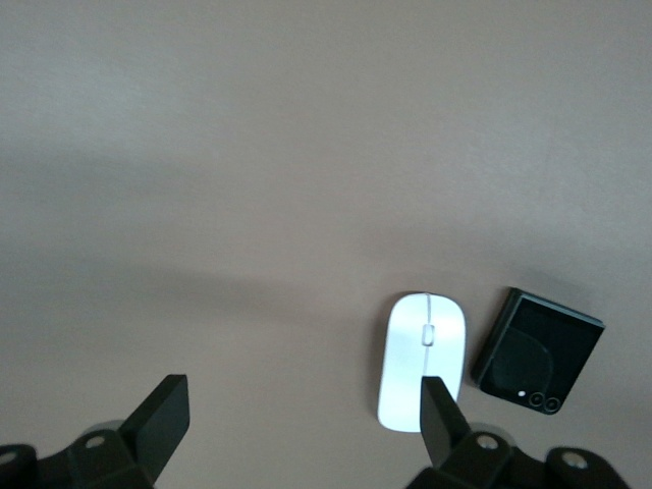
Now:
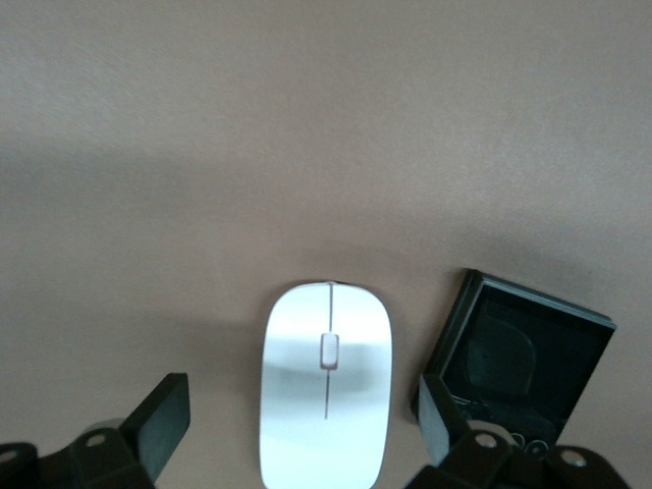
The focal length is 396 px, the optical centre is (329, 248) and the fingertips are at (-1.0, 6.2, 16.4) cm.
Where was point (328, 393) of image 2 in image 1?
[426, 361]
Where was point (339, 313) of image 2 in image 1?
[434, 312]
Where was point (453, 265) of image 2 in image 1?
[502, 284]
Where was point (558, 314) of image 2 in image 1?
[568, 317]
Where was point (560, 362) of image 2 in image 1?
[568, 348]
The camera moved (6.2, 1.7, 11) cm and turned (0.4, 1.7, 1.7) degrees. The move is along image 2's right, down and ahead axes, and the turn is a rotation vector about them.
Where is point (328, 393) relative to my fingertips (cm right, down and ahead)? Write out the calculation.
Same point in image 1: (426, 361)
Lens distortion: small
Without the rotation = (426, 361) rotated by (-0.4, -1.7, -1.7) degrees = (417, 360)
Shift in x = 417 - 328 = 89 px
Pixels from centre = 417 - 329 = 88 px
Depth = (focal length · move right - pixels from centre · move ahead) / shift = (396 · 6.2 - 88 · 11) / 89 = (2455.2 - 968) / 89 = 1487.2 / 89 = 16.7 cm
Right of the camera = (x - centre x) · depth / focal length = (328 - 329) · 16.7 / 396 = 0.0 cm
Down from the camera = (y - centre y) · depth / focal length = (393 - 248) · 16.7 / 396 = 6.1 cm
Offset = (right, down, depth) - fingertips = (0.0, 6.1, 16.7) - (-1.0, 6.2, 16.4) = (1.0, -0.1, 0.3) cm
Would the fingertips close on that exact spot? yes
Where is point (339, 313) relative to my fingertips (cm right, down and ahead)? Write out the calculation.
Same point in image 1: (434, 312)
Lens distortion: small
Without the rotation = (434, 312) rotated by (-0.4, -1.7, -1.7) degrees = (424, 311)
Shift in x = 424 - 339 = 85 px
Pixels from centre = 424 - 329 = 95 px
Depth = (focal length · move right - pixels from centre · move ahead) / shift = (396 · 6.2 - 95 · 11) / 85 = (2455.2 - 1045) / 85 = 1410.2 / 85 = 16.6 cm
Right of the camera = (x - centre x) · depth / focal length = (339 - 329) · 16.6 / 396 = 0.4 cm
Down from the camera = (y - centre y) · depth / focal length = (313 - 248) · 16.6 / 396 = 2.7 cm
Offset = (right, down, depth) - fingertips = (0.4, 2.7, 16.6) - (-1.0, 6.2, 16.4) = (1.4, -3.5, 0.2) cm
Would the fingertips close on that exact spot? no
